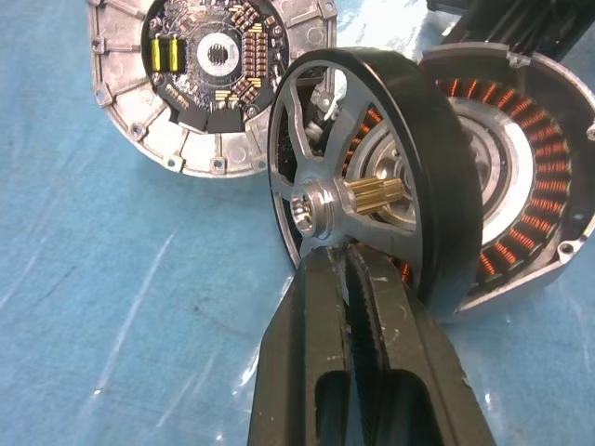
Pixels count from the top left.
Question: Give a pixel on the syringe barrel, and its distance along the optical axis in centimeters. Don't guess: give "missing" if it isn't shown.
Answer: missing

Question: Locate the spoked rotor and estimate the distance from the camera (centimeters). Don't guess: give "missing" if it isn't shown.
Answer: (315, 201), 10.1 centimetres

